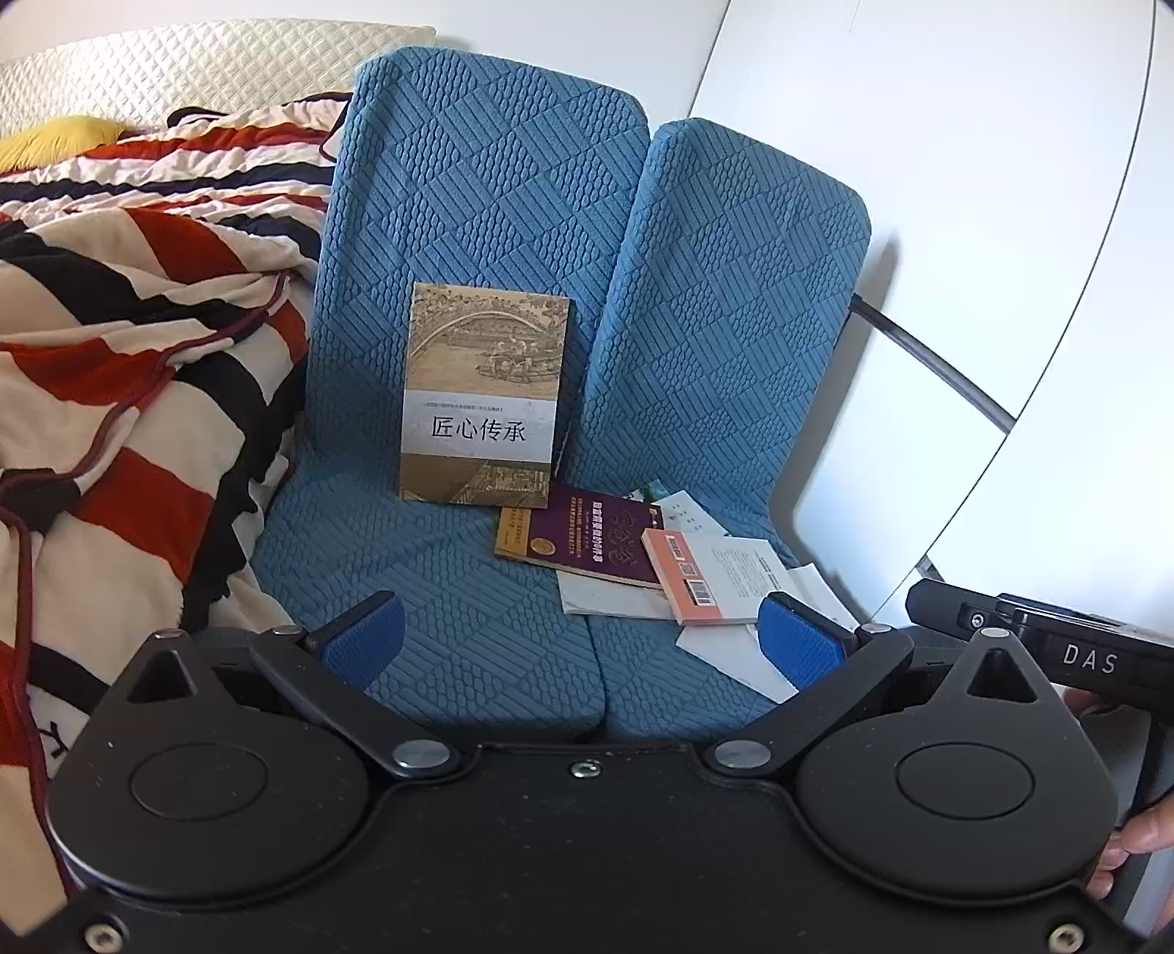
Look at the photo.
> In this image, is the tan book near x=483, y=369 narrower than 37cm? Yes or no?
yes
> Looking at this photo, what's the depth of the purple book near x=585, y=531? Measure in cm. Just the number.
70.3
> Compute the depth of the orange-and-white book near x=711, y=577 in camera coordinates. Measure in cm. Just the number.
69.3
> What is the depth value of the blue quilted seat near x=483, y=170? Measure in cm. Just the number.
57.1
